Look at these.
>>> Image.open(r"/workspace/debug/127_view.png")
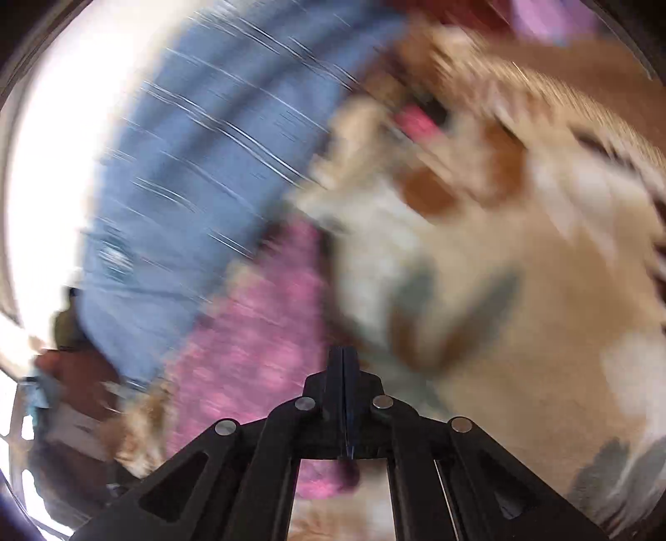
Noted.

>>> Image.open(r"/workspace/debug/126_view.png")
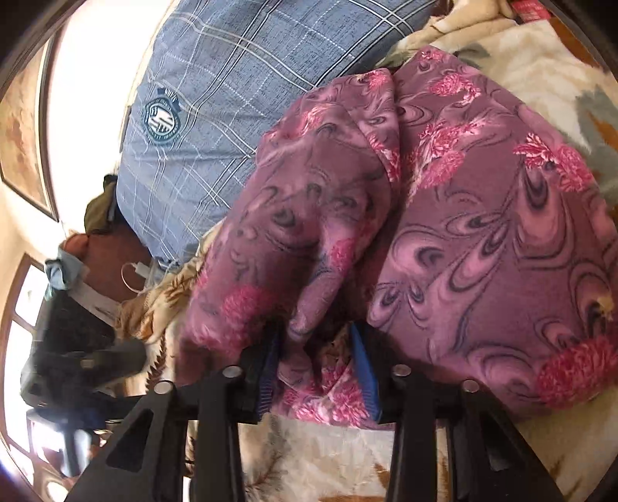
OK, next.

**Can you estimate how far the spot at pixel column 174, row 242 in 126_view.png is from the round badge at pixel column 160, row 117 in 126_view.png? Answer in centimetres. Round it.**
About 34 centimetres.

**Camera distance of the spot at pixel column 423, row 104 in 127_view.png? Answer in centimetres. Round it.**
About 20 centimetres.

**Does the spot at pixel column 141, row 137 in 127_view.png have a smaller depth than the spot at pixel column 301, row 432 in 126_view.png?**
No.

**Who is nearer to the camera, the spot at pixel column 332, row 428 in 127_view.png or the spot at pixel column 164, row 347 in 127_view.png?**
The spot at pixel column 332, row 428 in 127_view.png.

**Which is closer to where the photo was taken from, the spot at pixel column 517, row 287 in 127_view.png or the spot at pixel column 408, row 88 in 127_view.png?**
The spot at pixel column 517, row 287 in 127_view.png.

